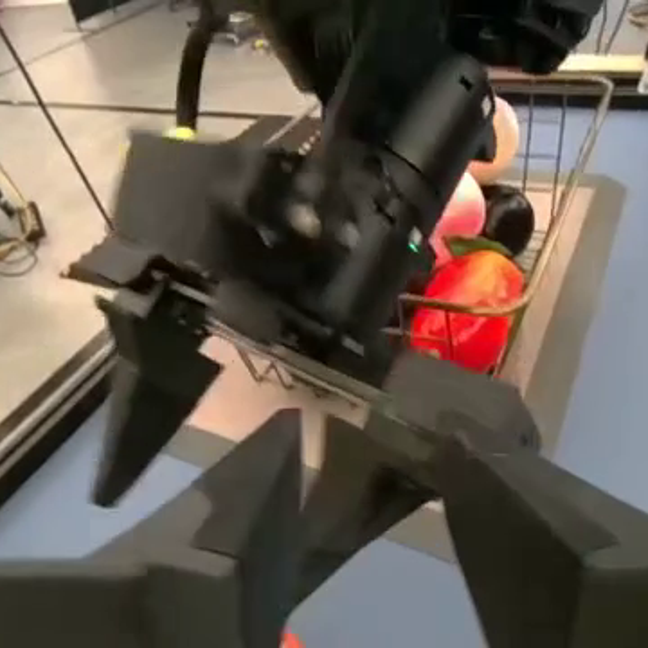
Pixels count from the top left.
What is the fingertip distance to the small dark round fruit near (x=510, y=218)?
37.5 cm.
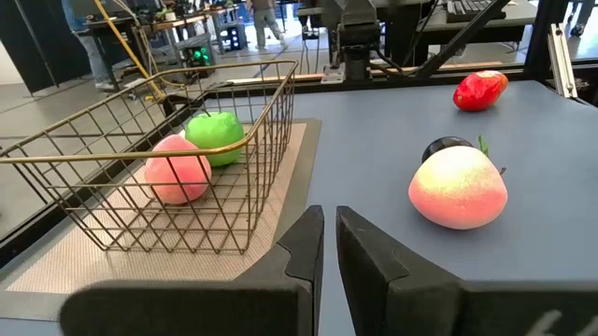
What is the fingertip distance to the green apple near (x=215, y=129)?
33.6 cm.
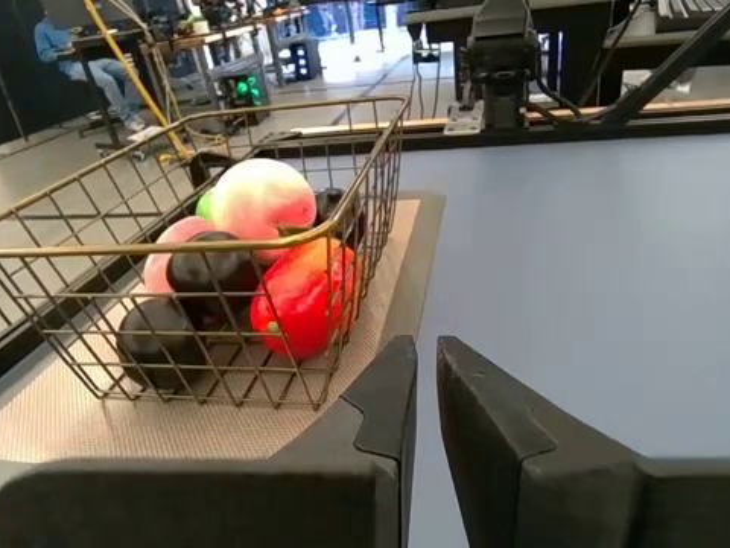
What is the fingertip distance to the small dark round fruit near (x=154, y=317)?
25.2 cm.
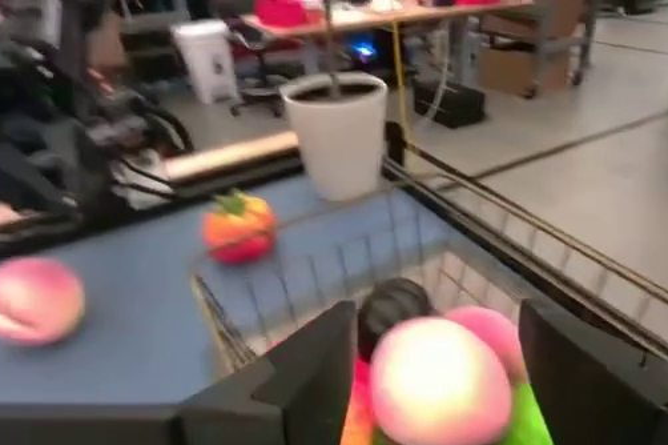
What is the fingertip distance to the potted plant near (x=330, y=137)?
42.9 cm.
